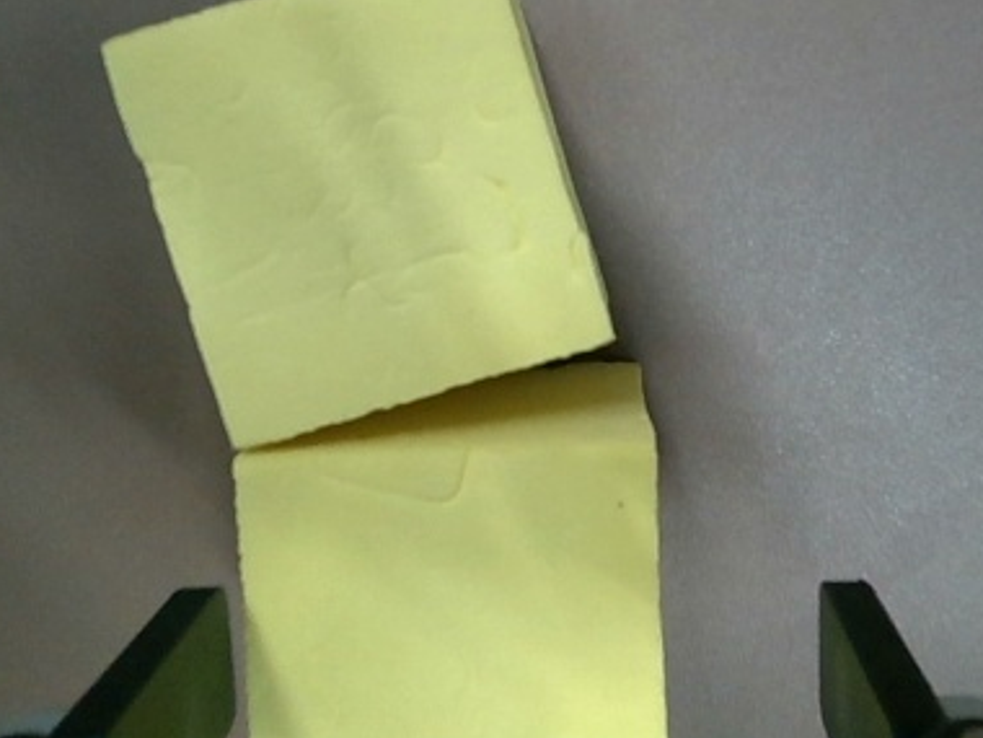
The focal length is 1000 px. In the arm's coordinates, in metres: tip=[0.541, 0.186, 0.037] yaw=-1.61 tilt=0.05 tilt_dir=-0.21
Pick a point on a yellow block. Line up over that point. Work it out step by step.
Yellow block: pixel (451, 550)
Spot straight below the gripper: (527, 596)
Offset right in the picture ≈ -0.010 m
Offset up in the picture ≈ 0.016 m
Picture right, in the arm's axes = (cos(yaw), sin(yaw)) = (cos(-1.61), sin(-1.61)) = (-0.039, -0.999)
Picture up, in the arm's axes = (-sin(yaw), cos(yaw)) = (0.999, -0.039)
Move = offset right × picture right + offset up × picture up = -0.010 × (-0.039, -0.999) + 0.016 × (0.999, -0.039) = (0.016, 0.009) m
New position = tip + move = (0.541, 0.186) + (0.016, 0.009) = (0.557, 0.195) m
Length of the move = √(0.016² + 0.009²) = 0.018 m
Lined up before moving (within 0.02 m)? 0.018 < 0.02, so yes
